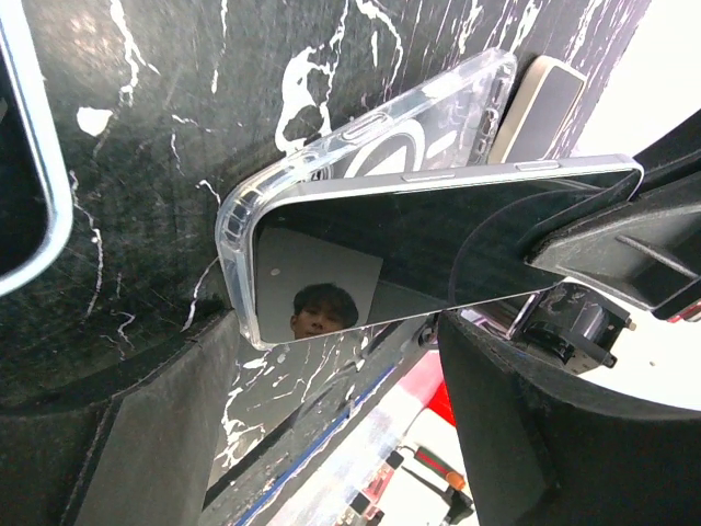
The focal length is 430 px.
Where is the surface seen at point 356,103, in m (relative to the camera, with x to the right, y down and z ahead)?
(0.005, -0.055, 0.145)

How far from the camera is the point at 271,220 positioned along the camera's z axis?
0.12m

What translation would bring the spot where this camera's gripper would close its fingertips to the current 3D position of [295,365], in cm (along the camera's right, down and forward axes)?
(-2.3, 3.3, 7.3)

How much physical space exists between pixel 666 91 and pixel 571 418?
637 millimetres

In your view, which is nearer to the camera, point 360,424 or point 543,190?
point 543,190

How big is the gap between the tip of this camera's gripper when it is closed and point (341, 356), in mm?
131

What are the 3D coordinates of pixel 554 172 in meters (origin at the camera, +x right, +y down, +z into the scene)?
(0.069, -0.031, 0.139)

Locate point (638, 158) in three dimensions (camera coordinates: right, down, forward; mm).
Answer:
(123, -45, 177)

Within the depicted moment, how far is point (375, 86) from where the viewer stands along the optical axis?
148 millimetres

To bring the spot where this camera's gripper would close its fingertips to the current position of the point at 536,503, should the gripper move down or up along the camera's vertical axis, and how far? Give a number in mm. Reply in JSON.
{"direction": "down", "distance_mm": 23}

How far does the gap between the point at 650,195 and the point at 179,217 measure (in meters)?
0.17

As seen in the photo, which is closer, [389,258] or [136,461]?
[136,461]

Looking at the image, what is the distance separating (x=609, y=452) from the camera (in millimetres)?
54

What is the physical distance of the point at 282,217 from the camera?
0.12 metres

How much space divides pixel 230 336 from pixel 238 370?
47mm

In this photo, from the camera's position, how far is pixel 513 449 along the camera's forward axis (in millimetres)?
83

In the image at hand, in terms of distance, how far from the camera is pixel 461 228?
0.472 feet

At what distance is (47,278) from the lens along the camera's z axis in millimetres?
90

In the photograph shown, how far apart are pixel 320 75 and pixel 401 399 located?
19.40 inches

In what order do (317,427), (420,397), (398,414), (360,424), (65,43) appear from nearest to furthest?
(65,43) < (317,427) < (360,424) < (398,414) < (420,397)

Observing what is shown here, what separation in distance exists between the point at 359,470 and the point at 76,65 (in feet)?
2.05

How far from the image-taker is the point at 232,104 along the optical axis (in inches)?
4.13

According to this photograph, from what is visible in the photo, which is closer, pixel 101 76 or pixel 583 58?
pixel 101 76

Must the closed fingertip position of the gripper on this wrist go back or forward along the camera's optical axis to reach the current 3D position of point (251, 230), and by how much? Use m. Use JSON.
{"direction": "back", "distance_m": 0.030}

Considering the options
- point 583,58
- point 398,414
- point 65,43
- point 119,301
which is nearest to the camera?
point 65,43

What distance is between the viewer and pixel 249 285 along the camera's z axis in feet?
0.44

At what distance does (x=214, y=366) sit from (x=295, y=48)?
0.289ft
